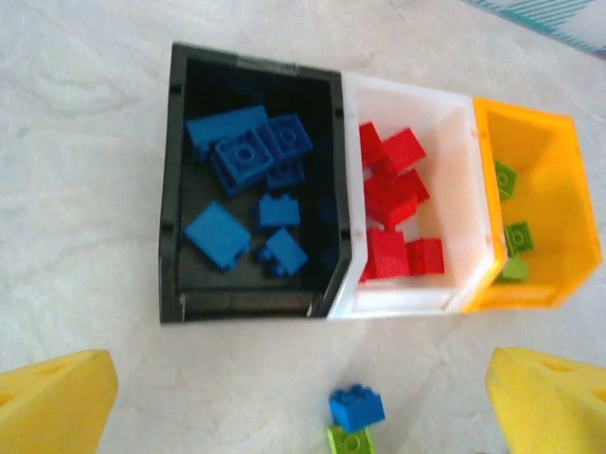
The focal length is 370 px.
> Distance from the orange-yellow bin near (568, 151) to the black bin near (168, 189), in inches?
14.0
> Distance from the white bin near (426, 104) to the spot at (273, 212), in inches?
6.1
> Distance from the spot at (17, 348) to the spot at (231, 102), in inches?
9.0
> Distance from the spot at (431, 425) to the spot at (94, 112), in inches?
15.1
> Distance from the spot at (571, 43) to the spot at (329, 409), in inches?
23.2
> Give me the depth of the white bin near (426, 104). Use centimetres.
30.5
